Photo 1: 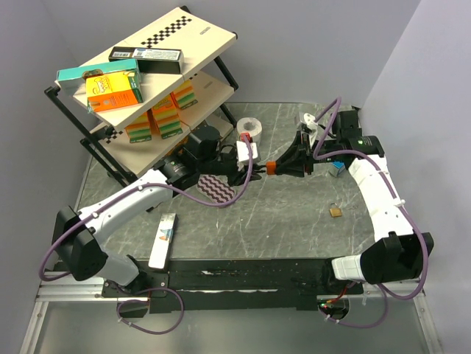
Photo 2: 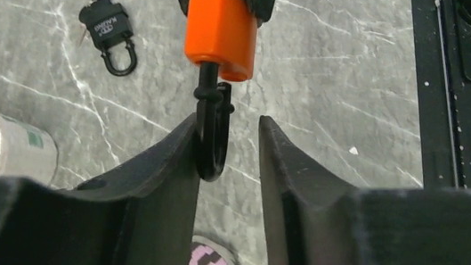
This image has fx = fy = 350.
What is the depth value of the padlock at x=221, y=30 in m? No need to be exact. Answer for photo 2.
0.12
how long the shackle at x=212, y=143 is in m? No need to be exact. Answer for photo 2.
0.04
